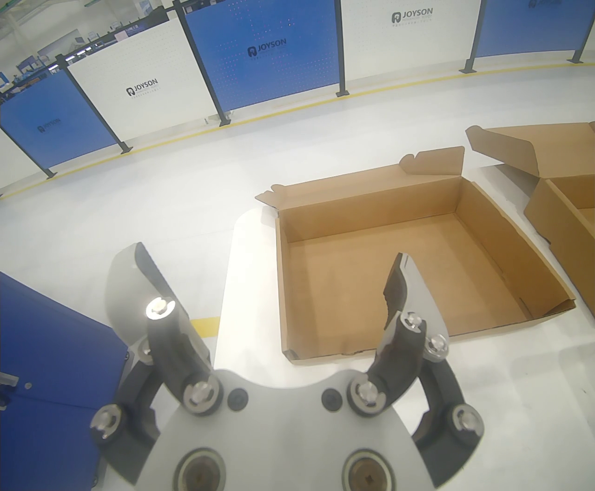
i need the depth for the point at (263, 158)
Report lengths in meters. Return JSON.
=> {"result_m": 2.15}
Of the two, the point at (310, 244) and the point at (249, 141), which is closest to the camera? Return JSON.
=> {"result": "point at (310, 244)"}
Determine whether the point at (220, 269) is positioned at a distance of less than 2.6 m from the camera. Return JSON.
=> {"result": true}
Can you tell me which is farther away, the point at (69, 232) or the point at (479, 193)? Return JSON.
=> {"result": "point at (69, 232)"}
Please report the distance between the lens and the point at (115, 15). Report lengths in meters. Return JSON.
=> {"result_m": 2.18}
What is the distance between the point at (310, 244) and the point at (249, 141), measured point to point? Report lengths in meters. Return JSON.
=> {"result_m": 2.40}
If you measured straight from the point at (115, 15) to the point at (220, 269) with a ruler, what would you get? Report lengths in meters. Return JSON.
=> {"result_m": 3.22}
